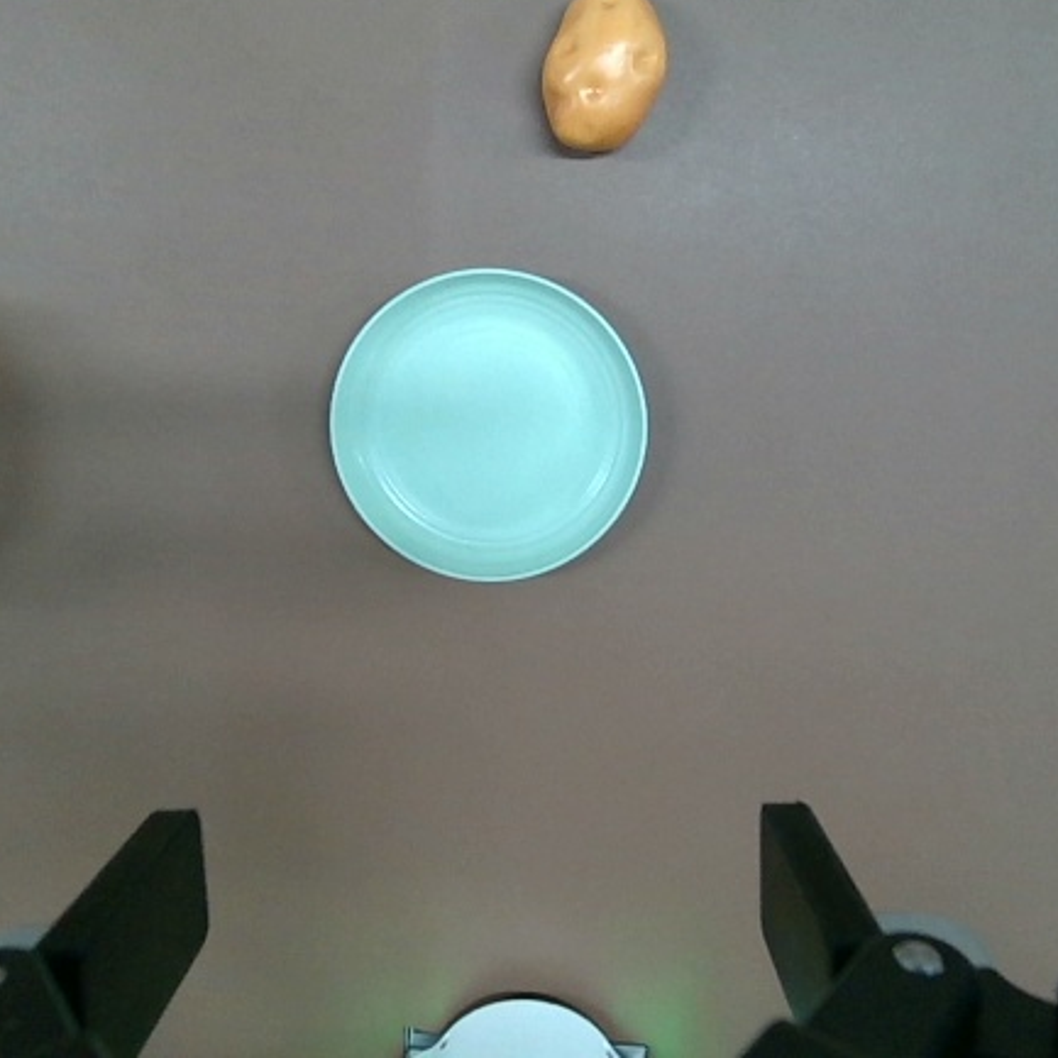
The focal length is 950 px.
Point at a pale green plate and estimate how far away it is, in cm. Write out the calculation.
Location: (487, 421)
Edges: (377, 313), (600, 536)
Size in the image = sqrt((600 - 377)^2 + (536 - 313)^2) = 315 px
Actual size: about 19.7 cm
Depth = focal length * actual size / size in the image = 950 * 19.7 / 315 = 59.4 cm
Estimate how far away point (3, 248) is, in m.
0.588
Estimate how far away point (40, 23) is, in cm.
55.9
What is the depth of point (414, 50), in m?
0.560
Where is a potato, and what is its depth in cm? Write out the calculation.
Location: (607, 57)
Edges: (551, 44), (658, 90)
Size in the image = sqrt((658 - 551)^2 + (90 - 44)^2) = 116 px
Actual size: about 6.5 cm
Depth = focal length * actual size / size in the image = 950 * 6.5 / 116 = 53.2 cm
